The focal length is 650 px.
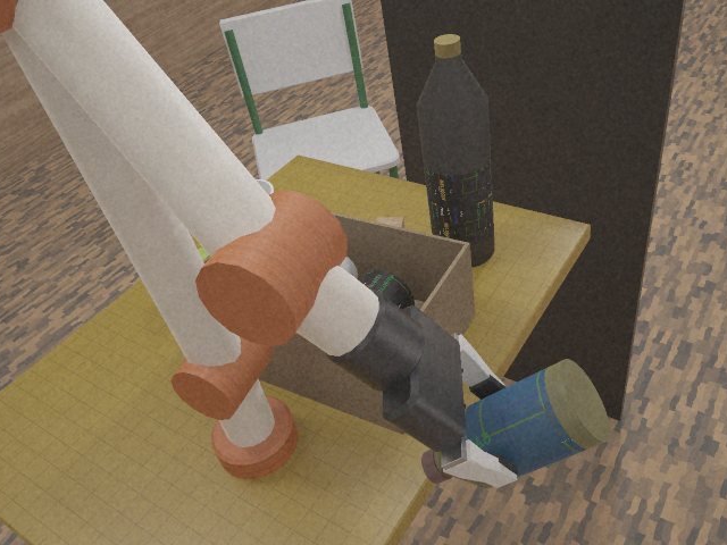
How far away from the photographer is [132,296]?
983mm

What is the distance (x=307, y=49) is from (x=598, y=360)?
1.34 metres

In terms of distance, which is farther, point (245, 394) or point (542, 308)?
point (542, 308)

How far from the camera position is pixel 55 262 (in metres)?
2.70

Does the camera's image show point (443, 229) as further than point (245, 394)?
Yes

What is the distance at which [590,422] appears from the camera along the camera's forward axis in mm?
482

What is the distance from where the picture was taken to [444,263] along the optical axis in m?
0.80

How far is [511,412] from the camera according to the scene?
19.79 inches

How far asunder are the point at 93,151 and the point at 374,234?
0.41 metres

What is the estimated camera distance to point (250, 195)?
0.40m

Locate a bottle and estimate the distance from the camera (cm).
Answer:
[457, 151], 78.5 cm

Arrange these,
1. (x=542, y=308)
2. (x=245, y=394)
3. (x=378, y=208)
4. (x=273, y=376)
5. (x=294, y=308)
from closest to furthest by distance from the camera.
(x=294, y=308)
(x=245, y=394)
(x=273, y=376)
(x=542, y=308)
(x=378, y=208)

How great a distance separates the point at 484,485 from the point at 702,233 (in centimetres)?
200.4

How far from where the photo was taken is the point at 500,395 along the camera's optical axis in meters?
0.52

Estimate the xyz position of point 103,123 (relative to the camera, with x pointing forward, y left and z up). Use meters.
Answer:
(0.403, 0.157, 0.091)

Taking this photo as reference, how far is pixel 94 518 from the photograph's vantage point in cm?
70.5

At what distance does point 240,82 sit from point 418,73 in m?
0.95

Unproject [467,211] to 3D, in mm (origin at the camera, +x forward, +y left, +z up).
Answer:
(843, -137, 79)
